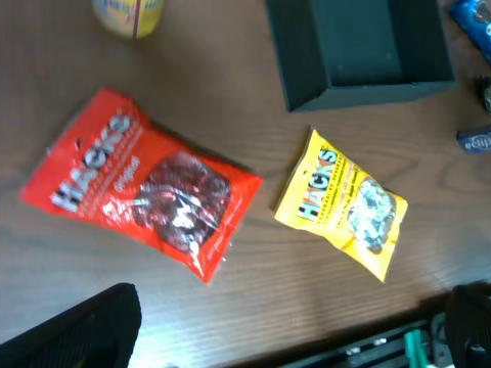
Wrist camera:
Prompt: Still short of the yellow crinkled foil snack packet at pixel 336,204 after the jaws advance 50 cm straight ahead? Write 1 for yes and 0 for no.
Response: 0

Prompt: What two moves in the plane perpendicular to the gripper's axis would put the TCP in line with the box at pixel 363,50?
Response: Aligning the claw with the box at pixel 363,50 in the end effector's frame takes 9.7 cm to the right and 3.8 cm up.

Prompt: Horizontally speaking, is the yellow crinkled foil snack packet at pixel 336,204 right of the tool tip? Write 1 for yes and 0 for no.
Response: 1

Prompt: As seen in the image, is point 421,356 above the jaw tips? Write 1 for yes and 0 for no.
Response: 0.

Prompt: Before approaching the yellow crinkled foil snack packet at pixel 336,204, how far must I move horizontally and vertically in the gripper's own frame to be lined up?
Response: Move 5.0 cm to the right and 10.6 cm down.

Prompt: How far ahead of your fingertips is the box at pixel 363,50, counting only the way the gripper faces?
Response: Roughly 40.0 cm.

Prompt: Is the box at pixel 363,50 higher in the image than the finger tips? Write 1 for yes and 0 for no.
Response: 1.

